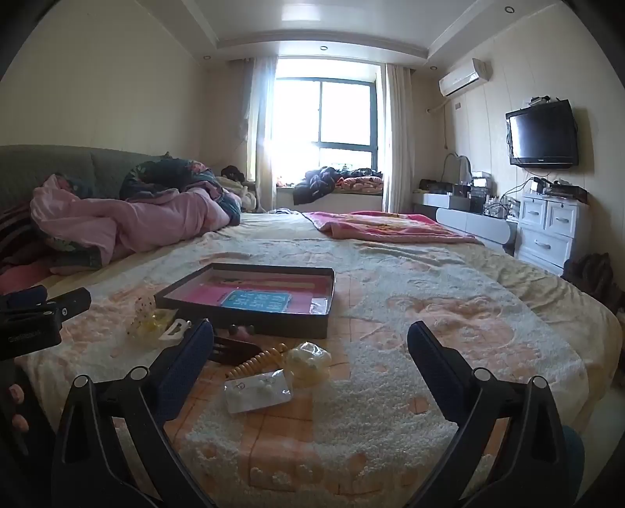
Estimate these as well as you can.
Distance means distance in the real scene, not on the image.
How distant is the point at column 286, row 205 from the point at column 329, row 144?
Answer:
4.2 feet.
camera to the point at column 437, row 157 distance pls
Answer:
9.2 feet.
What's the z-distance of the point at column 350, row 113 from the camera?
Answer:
10.8 feet.
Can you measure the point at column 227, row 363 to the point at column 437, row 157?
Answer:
11.5 feet.
